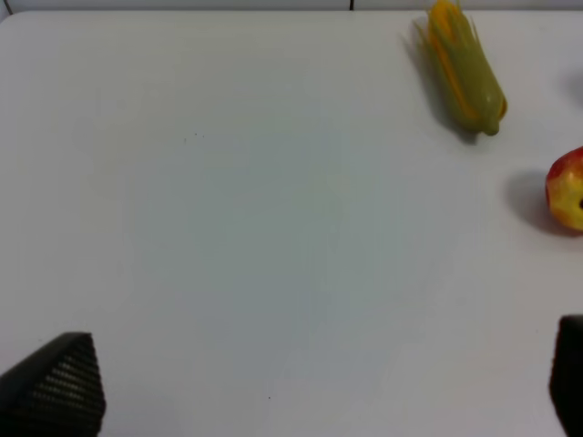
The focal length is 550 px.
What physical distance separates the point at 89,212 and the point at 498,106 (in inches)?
14.85

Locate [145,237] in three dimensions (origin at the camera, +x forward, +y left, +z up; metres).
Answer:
(0.456, 0.125, -0.013)

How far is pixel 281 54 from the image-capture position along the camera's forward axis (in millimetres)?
613

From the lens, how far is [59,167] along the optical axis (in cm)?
50.0

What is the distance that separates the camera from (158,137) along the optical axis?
527 mm

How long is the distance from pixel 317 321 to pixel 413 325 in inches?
2.82

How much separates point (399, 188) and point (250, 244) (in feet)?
0.480

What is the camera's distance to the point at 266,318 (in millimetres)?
414

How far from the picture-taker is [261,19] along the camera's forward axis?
65.0cm

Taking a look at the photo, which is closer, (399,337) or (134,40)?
(399,337)

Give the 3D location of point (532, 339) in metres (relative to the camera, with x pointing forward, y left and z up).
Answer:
(0.412, -0.174, -0.087)

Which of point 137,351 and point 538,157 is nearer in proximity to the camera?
point 137,351

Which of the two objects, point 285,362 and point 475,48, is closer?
point 285,362

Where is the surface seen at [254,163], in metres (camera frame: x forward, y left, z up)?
(0.510, 0.039, 0.054)

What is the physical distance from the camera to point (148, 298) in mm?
421

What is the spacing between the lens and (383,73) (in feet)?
1.956

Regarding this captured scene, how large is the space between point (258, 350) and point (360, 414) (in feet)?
0.272

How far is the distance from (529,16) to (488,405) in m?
0.482

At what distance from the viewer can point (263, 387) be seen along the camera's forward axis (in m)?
0.382

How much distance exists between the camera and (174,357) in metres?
0.393

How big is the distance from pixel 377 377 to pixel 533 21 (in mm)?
487
